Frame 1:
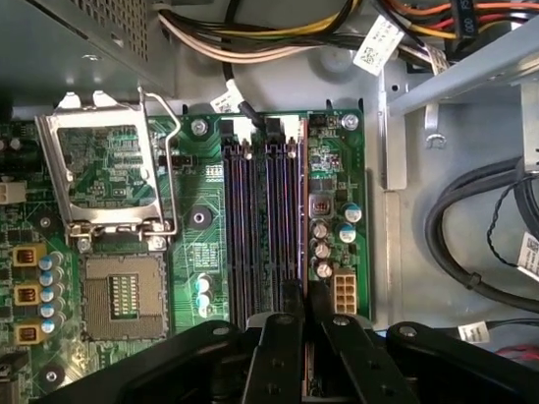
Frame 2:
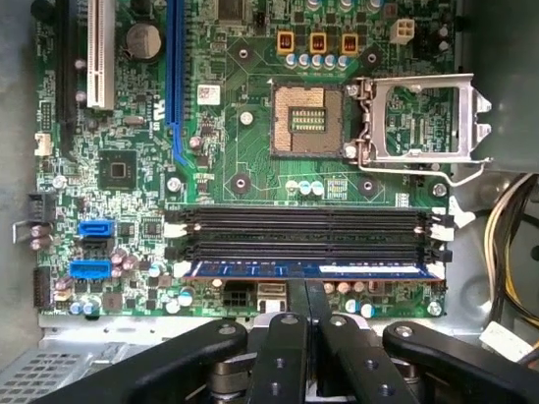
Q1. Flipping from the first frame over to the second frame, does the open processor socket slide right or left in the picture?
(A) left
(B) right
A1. B

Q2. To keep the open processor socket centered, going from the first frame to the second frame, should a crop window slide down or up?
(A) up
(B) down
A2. A

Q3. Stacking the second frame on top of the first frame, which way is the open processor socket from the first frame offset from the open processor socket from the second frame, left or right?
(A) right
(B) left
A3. B

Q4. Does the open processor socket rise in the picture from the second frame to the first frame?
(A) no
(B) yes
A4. A

